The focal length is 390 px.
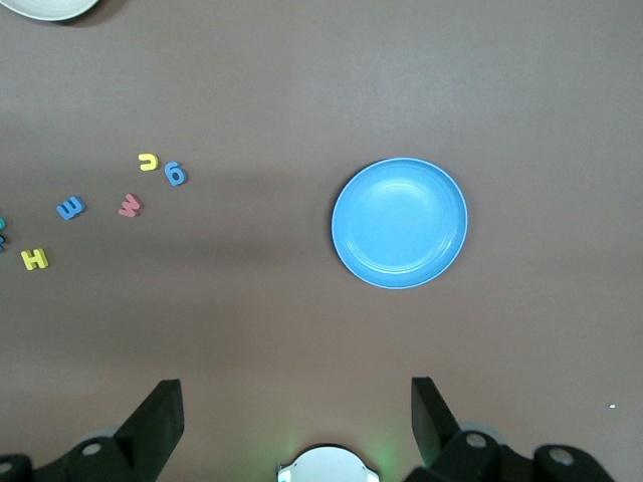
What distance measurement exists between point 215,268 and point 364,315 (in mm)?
250

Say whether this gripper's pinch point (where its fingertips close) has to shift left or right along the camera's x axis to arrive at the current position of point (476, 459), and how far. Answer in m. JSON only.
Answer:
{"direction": "right", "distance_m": 0.049}

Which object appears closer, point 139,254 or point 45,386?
point 139,254

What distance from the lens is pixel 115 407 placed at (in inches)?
27.23

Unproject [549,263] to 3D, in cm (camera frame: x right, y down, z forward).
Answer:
(35.2, 3.3, 60.4)

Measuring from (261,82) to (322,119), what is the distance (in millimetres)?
97

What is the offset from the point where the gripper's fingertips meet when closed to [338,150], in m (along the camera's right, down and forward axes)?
(0.032, -0.193, 0.396)

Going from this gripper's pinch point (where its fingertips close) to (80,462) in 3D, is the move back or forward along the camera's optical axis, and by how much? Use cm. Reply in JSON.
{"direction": "back", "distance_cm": 6.6}

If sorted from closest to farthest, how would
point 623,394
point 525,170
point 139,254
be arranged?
1. point 525,170
2. point 139,254
3. point 623,394

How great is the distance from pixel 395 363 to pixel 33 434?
26.49 inches

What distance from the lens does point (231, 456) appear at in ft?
2.354

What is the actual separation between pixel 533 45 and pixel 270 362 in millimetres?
615

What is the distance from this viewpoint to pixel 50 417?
2.292ft

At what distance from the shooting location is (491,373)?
26.02 inches

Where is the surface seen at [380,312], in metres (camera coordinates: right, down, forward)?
(0.092, 0.114, 0.631)

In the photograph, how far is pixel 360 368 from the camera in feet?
2.168

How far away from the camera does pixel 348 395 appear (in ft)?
2.221

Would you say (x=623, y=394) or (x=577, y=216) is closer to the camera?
(x=577, y=216)

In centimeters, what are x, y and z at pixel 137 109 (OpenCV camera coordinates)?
(-26.5, -18.8, 54.7)

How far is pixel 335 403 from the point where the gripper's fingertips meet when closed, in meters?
0.565

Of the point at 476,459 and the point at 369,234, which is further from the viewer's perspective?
the point at 369,234

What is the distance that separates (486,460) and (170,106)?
57.3cm

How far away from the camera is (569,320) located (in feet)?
2.071

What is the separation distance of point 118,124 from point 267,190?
0.763 feet

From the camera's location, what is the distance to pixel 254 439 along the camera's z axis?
706mm

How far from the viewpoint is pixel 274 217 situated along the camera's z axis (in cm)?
58.9

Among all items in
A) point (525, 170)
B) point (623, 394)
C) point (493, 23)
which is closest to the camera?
point (493, 23)
